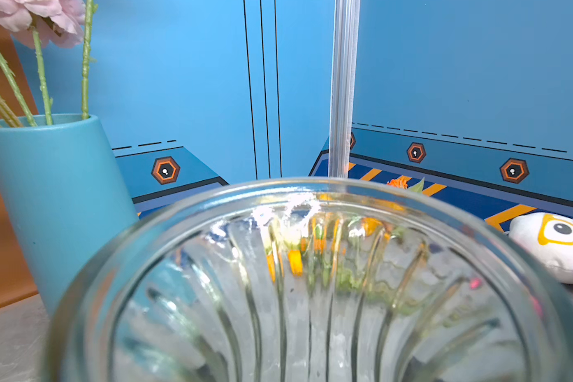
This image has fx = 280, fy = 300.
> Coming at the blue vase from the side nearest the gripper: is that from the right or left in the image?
right
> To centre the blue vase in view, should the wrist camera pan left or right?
left
